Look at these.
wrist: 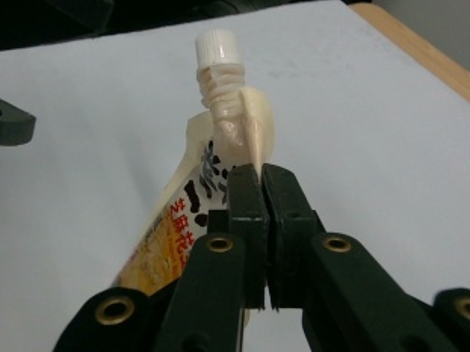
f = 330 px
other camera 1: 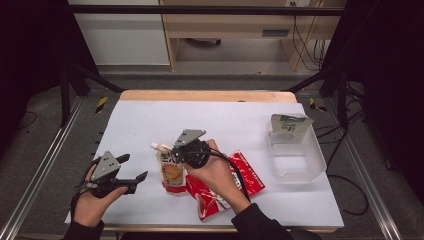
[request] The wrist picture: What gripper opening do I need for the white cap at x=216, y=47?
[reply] 0.6 inches
